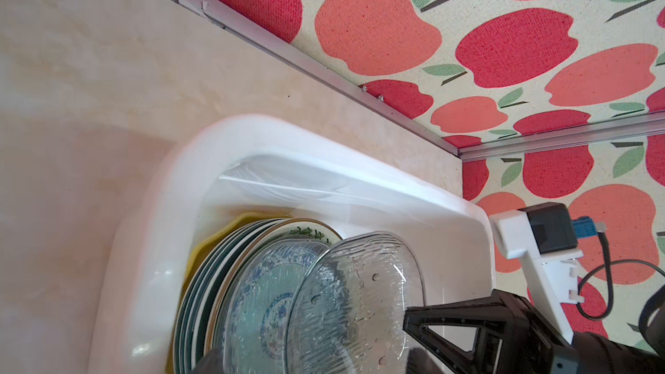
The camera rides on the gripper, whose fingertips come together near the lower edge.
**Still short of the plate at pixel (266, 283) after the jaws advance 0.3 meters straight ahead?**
No

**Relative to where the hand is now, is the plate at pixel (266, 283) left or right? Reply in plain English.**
To grasp the plate at pixel (266, 283), the jaws have to slide left.

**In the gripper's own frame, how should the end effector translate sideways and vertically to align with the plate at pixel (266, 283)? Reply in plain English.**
To center the plate at pixel (266, 283) on the tool axis, the gripper moves 0.045 meters left and 0.090 meters down.

